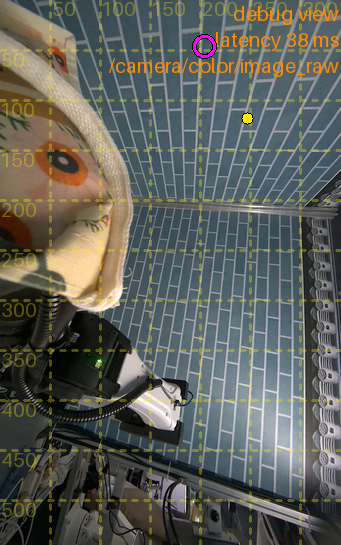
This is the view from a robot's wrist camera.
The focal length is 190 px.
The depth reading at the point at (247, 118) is 54.1cm.
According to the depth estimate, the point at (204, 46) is 42.0cm from the camera.
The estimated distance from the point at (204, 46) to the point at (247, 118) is 19.6cm.
